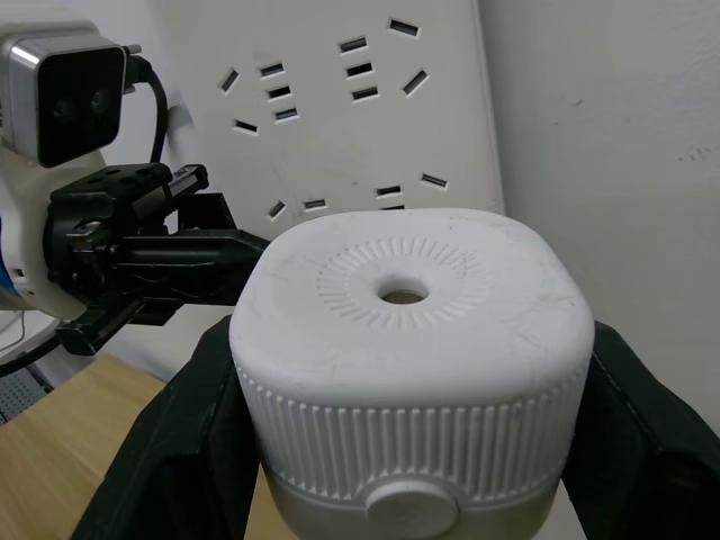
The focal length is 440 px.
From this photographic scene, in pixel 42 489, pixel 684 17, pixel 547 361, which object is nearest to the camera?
pixel 547 361

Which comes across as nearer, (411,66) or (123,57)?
(411,66)

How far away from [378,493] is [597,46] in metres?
0.125

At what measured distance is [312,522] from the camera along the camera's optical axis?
0.232 feet

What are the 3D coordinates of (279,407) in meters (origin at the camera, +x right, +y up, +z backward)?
(-0.011, -0.019, -0.061)

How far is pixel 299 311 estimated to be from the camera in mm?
69

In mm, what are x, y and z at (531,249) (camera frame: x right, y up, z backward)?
(32, 4, -83)

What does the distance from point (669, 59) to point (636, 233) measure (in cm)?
5.2

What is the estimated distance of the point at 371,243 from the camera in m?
0.089

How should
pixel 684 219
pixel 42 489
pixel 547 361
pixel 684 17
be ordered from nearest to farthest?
pixel 547 361 < pixel 684 17 < pixel 684 219 < pixel 42 489

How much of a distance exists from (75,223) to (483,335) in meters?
0.145

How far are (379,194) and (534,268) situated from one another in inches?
3.17

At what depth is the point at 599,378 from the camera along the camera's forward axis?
69mm

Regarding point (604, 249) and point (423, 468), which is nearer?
point (423, 468)

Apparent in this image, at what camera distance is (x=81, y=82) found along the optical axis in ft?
0.455

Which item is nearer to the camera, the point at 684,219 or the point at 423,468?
the point at 423,468

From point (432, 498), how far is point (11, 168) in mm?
164

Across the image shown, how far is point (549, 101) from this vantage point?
5.18 inches

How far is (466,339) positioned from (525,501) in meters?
0.028

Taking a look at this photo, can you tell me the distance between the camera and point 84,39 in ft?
0.454

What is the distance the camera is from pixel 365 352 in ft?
0.200

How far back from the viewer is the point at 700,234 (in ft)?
0.429

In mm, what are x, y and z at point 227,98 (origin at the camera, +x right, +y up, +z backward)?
(-45, 59, -147)
